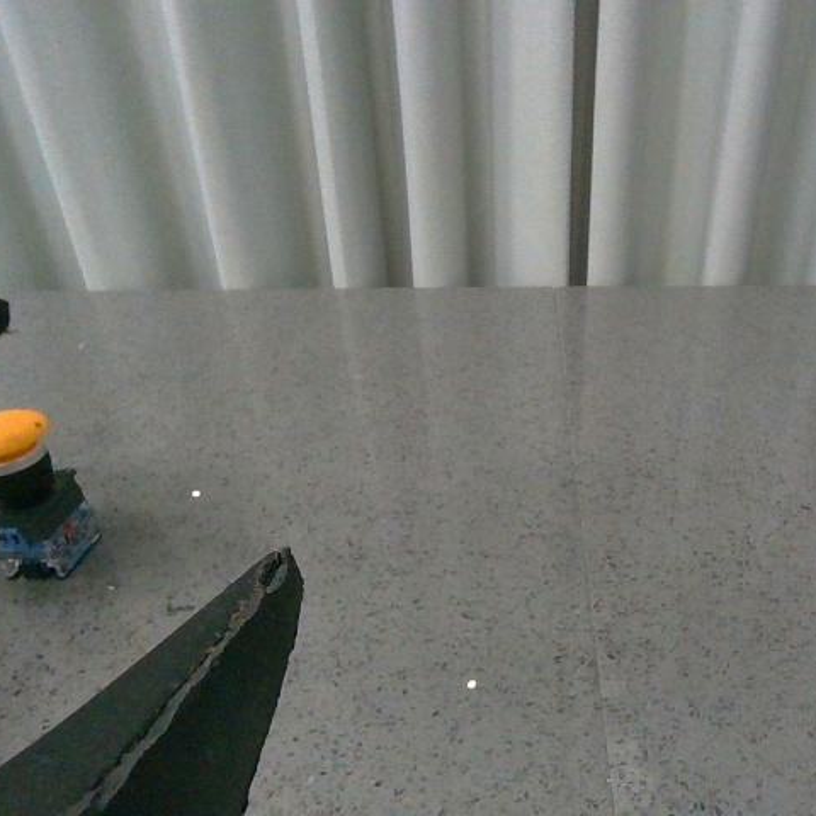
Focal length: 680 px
Is the gripper currently to the right of the yellow button at (0, 439), so that it must move left?
A: Yes B: No
A

Along the approach direction, how far must the gripper still advance to reach the yellow button at (0, 439)?
A: 3.3 in B: 6.8 in C: 4.7 in
B

